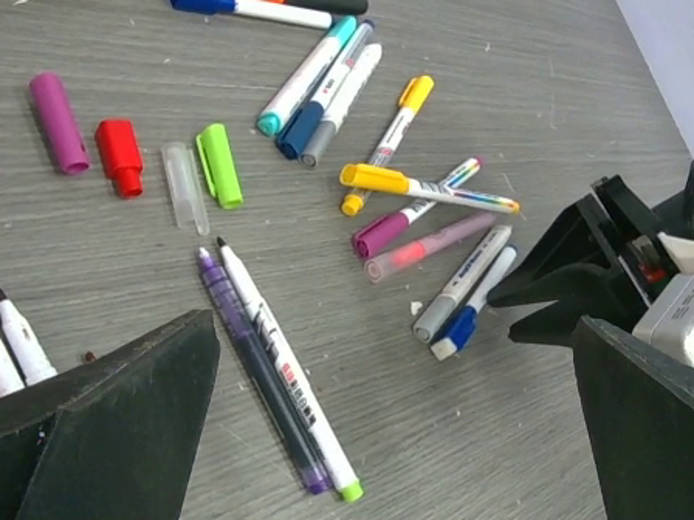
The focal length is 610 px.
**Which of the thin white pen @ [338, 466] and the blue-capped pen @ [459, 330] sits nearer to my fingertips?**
The thin white pen

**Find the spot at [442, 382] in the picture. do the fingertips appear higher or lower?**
Higher

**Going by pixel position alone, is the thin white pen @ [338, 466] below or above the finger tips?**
Below

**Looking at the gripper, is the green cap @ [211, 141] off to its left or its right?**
Left

